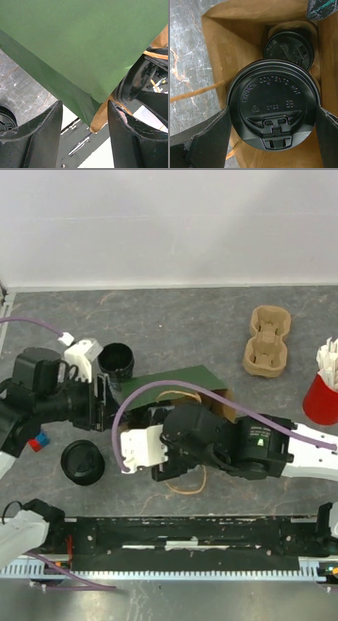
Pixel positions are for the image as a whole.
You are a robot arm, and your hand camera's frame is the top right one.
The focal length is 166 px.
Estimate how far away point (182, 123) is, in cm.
31.8
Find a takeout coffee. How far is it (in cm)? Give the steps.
Pixel: (273, 103)
Edge pixels: (262, 150), (282, 60)
Size in the image = √((282 - 262)² + (150 - 60)²) = 92 px
Physical size ≈ 8.4 cm
Depth = focal length × physical size / size in the image = 166 × 8.4 / 92 = 15.2 cm
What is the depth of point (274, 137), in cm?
14.8
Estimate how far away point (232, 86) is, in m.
0.141
